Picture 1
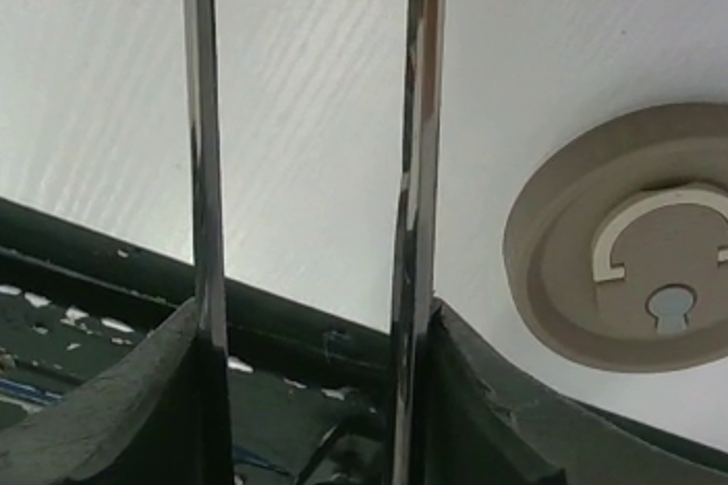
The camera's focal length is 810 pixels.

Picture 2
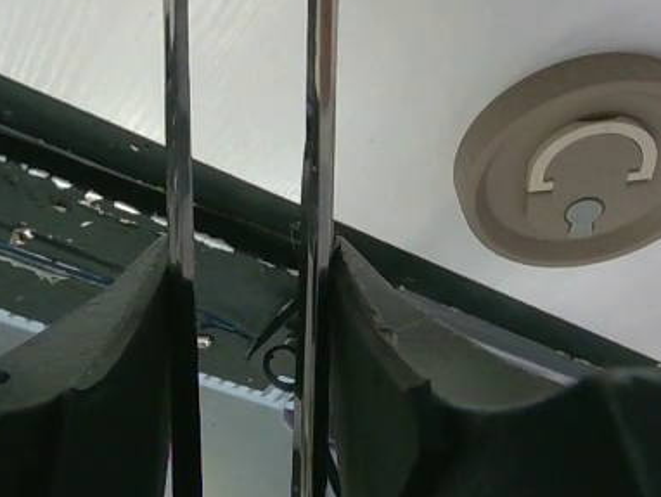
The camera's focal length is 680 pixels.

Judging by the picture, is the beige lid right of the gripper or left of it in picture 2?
right
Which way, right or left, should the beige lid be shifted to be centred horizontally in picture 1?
left
